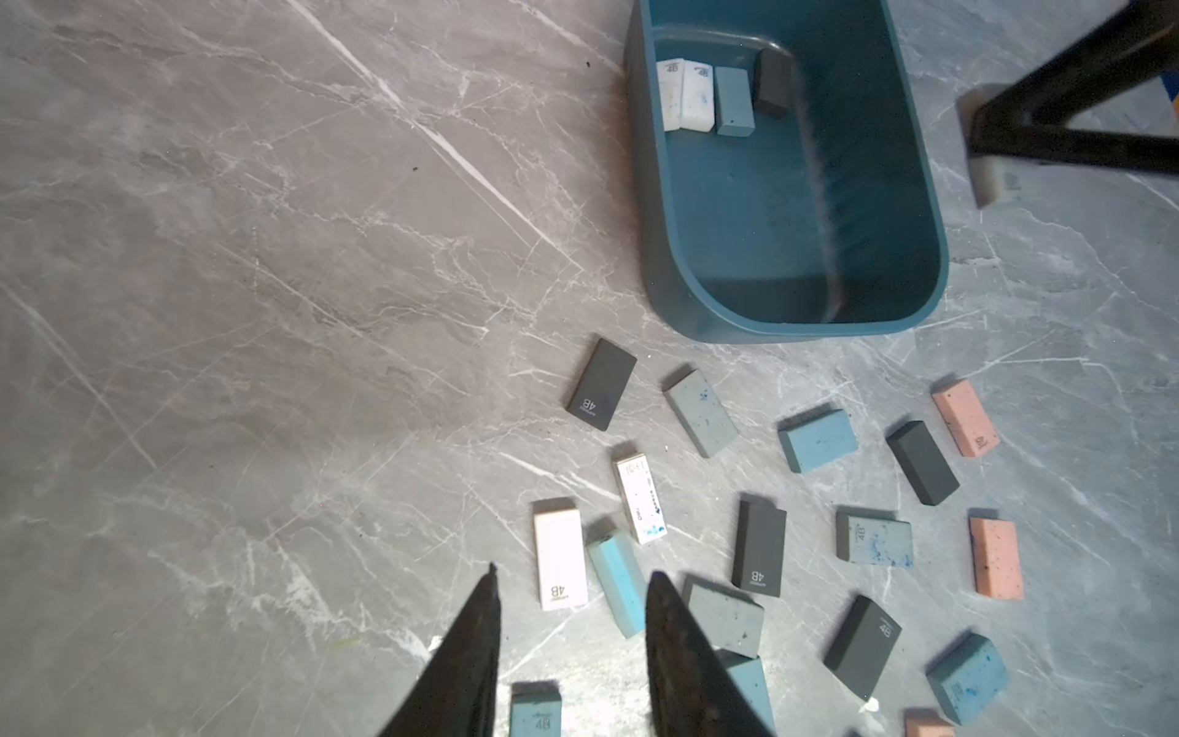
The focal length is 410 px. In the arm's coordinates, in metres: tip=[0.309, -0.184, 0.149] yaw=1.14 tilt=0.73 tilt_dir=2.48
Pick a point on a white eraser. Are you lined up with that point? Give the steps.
White eraser: at (559, 526)
Where the gripper would land if lowered vertically: (526, 522)
Gap right in the picture ~ 0.016 m
Gap up in the picture ~ -0.001 m
Picture right, in the arm's axes = (cos(yaw), sin(yaw)) = (cos(1.14), sin(1.14)) = (0.418, 0.909)
Picture up, in the arm's axes = (-sin(yaw), cos(yaw)) = (-0.909, 0.418)
Move = gap right * picture right + gap up * picture up = 0.016 * (0.418, 0.909) + (-0.001) * (-0.909, 0.418) = (0.008, 0.014) m
Target = tip + move = (0.309, -0.184) + (0.008, 0.014) = (0.317, -0.170) m
Distance to move = sqrt(0.008**2 + 0.014**2) = 0.016 m
Lined up (within 0.02 m)? 0.016 < 0.02, so yes
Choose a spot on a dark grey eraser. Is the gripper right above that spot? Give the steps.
Dark grey eraser: at (759, 518)
Where the gripper would land if lowered vertically: (526, 522)
Gap right in the picture ~ 0.132 m
Gap up in the picture ~ 0.000 m
Picture right, in the arm's axes = (cos(yaw), sin(yaw)) = (cos(1.14), sin(1.14)) = (0.418, 0.909)
Picture up, in the arm's axes = (-sin(yaw), cos(yaw)) = (-0.909, 0.418)
Move = gap right * picture right + gap up * picture up = 0.132 * (0.418, 0.909) + 0.000 * (-0.909, 0.418) = (0.055, 0.120) m
Target = tip + move = (0.309, -0.184) + (0.055, 0.120) = (0.364, -0.064) m
Distance to move = sqrt(0.055**2 + 0.120**2) = 0.132 m
Lined up (within 0.02 m)? 0.132 >= 0.02, so no
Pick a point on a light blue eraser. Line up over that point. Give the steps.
Light blue eraser: at (820, 441)
Where the gripper would land if lowered vertically: (526, 522)
Gap right in the picture ~ 0.177 m
Gap up in the picture ~ 0.041 m
Picture right, in the arm's axes = (cos(yaw), sin(yaw)) = (cos(1.14), sin(1.14)) = (0.418, 0.909)
Picture up, in the arm's axes = (-sin(yaw), cos(yaw)) = (-0.909, 0.418)
Move = gap right * picture right + gap up * picture up = 0.177 * (0.418, 0.909) + 0.041 * (-0.909, 0.418) = (0.037, 0.178) m
Target = tip + move = (0.309, -0.184) + (0.037, 0.178) = (0.346, -0.006) m
Distance to move = sqrt(0.037**2 + 0.178**2) = 0.182 m
Lined up before the move (within 0.02 m)? 0.182 >= 0.02, so no
